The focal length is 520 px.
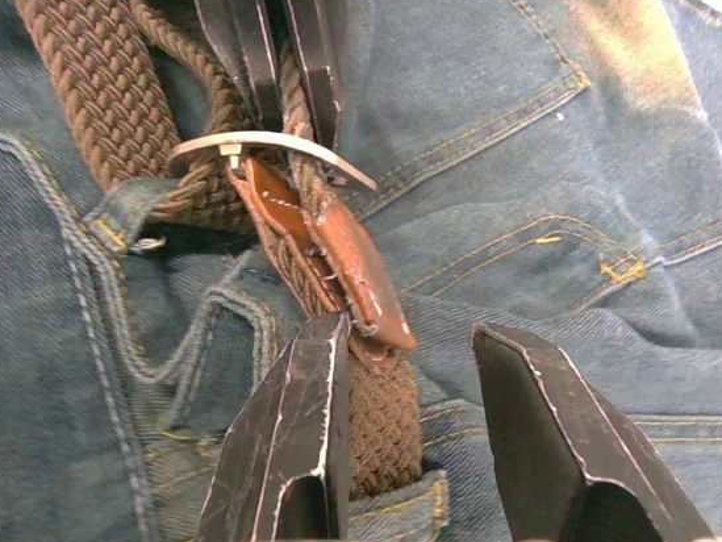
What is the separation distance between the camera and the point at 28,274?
12.6 cm

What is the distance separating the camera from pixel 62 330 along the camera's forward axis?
12.4 cm

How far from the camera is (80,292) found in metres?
0.127

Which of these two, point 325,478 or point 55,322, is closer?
point 325,478

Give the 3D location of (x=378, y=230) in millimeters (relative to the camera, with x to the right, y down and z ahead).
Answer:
(6, -14, 182)

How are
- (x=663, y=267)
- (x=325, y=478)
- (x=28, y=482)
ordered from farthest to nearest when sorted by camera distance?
(x=663, y=267)
(x=28, y=482)
(x=325, y=478)

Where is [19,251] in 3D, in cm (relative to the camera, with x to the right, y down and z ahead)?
(-8.3, -0.5, 12.7)

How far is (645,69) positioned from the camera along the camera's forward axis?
0.246 meters

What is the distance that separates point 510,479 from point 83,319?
10.4 cm

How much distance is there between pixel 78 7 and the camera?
139 millimetres

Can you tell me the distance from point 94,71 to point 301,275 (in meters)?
0.083

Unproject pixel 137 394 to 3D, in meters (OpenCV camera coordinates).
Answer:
(-0.053, 0.029, 0.123)

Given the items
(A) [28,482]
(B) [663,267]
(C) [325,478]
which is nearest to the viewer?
(C) [325,478]

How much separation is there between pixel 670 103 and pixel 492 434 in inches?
8.95

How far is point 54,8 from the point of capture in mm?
136

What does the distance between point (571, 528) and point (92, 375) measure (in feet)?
0.351

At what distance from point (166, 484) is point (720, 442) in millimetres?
189

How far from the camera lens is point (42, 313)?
0.124 metres

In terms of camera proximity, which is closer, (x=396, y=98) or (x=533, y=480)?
(x=533, y=480)

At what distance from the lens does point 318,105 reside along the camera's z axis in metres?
0.128

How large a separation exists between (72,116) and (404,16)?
148 mm

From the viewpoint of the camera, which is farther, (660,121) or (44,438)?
(660,121)

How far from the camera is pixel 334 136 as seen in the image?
132 mm
